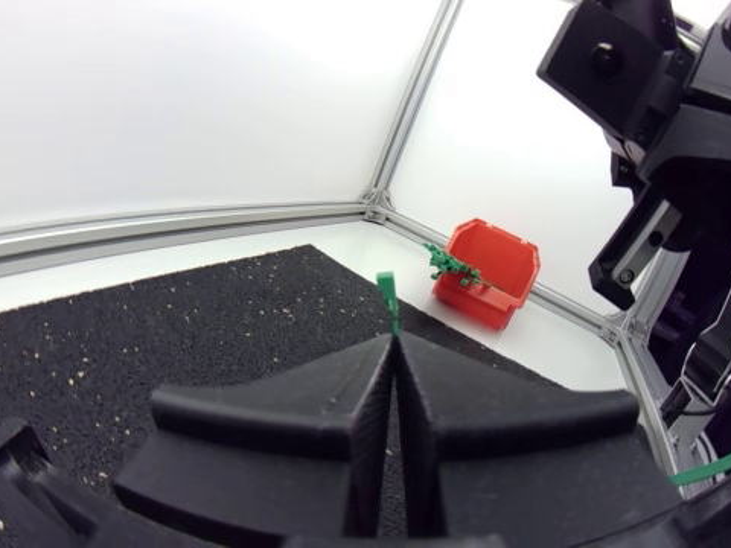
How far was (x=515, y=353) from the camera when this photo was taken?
0.466 metres

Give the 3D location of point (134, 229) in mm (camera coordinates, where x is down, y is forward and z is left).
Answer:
(-49, 356, 286)

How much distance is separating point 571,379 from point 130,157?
684 mm

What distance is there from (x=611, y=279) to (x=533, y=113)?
718 millimetres

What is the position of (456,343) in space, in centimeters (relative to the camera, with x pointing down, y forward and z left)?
(8.9, 42.3, -11.4)

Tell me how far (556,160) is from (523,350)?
0.455 metres

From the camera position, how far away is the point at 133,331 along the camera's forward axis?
0.244m

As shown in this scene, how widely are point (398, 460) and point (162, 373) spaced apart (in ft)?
0.613

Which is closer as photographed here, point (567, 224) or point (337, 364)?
point (337, 364)

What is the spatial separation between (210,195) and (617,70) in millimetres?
527

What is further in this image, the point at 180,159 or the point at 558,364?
the point at 558,364

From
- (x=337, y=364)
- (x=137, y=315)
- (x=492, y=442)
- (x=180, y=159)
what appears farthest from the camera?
(x=180, y=159)

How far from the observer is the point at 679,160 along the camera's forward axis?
68 millimetres

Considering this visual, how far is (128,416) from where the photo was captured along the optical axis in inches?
6.92

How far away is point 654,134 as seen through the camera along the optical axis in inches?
3.54

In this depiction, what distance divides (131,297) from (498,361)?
42.3 centimetres

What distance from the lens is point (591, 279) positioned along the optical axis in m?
0.125

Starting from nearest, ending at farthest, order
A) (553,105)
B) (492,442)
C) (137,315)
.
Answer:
(492,442)
(137,315)
(553,105)

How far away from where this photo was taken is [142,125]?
1.100 ft

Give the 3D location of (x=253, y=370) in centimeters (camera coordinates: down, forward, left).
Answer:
(8.0, 26.8, 9.3)

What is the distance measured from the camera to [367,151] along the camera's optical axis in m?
0.799

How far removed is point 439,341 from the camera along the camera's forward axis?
0.413 metres

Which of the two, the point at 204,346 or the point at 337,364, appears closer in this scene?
the point at 337,364
